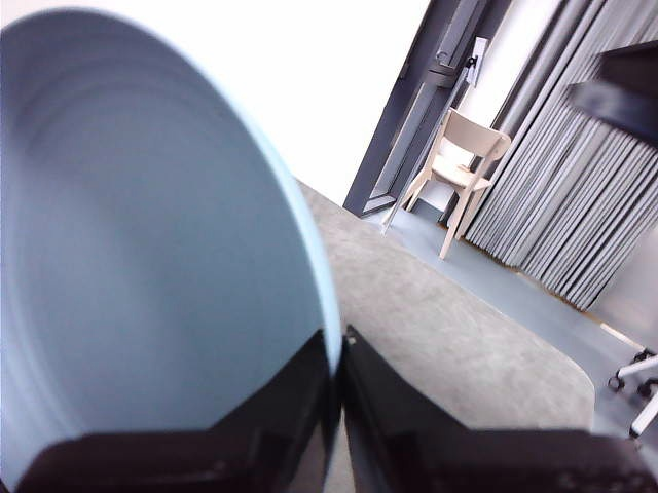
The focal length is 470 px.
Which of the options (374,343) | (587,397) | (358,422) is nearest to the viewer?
(358,422)

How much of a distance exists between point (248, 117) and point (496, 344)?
694 mm

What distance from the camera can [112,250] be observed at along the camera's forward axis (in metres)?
0.187

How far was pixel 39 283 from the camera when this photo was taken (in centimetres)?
19.9

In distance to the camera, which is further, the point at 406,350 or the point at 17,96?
the point at 406,350

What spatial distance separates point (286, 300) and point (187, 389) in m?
0.060

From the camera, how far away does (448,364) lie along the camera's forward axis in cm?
64.9

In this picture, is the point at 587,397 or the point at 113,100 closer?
the point at 113,100

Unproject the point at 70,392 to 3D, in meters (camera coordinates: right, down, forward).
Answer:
(-0.113, 0.062, 0.199)

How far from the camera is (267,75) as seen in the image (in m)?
1.006

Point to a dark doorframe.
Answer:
[411, 112]

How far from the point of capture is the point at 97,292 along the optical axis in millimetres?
191

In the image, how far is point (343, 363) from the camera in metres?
0.113

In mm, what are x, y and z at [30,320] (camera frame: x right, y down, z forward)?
(-132, 32, 202)

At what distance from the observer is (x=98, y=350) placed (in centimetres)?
19.3

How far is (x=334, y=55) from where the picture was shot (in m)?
1.199

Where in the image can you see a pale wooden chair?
(460,169)

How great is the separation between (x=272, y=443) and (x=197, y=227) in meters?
0.116

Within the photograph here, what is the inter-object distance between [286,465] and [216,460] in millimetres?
21
